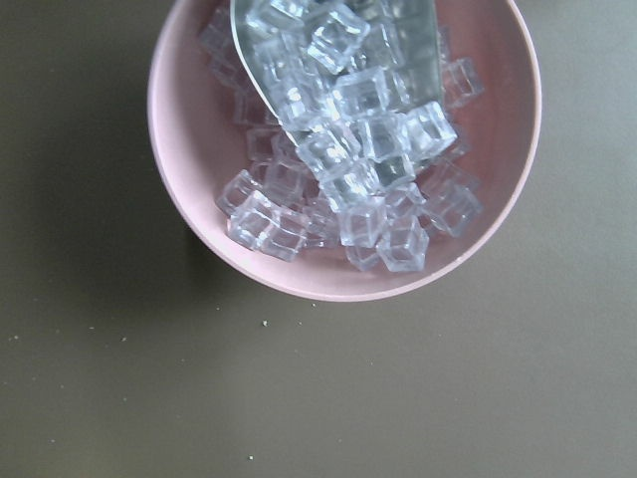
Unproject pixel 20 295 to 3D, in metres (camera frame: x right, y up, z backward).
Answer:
(-0.206, -0.040, -0.316)

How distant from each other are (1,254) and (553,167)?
398 mm

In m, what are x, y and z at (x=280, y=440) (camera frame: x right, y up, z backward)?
(-0.029, -0.149, -0.338)

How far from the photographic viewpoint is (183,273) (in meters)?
0.325

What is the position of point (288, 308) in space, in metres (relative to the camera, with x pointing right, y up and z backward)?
(-0.023, -0.051, -0.333)

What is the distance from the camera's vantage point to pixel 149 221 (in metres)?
0.321

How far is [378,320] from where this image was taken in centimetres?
33.9

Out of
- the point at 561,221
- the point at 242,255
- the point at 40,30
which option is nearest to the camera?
the point at 242,255

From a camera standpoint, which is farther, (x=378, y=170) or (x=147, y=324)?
(x=147, y=324)

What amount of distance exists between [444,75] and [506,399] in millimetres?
242

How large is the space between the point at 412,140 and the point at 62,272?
0.822 feet

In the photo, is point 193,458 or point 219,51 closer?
point 219,51

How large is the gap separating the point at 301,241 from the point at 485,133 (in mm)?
127

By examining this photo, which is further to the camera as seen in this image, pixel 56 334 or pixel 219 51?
pixel 56 334

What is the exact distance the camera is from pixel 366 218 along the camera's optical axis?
0.253m

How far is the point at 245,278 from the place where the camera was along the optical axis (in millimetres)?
329

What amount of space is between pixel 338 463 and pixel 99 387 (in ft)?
0.597

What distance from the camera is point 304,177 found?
269 mm

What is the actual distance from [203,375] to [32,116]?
0.701 feet

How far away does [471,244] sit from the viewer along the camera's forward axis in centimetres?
24.0

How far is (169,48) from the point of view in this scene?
22.8 centimetres

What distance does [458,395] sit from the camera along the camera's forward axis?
34.7 cm

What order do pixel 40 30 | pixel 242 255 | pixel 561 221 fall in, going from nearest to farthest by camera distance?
1. pixel 242 255
2. pixel 40 30
3. pixel 561 221
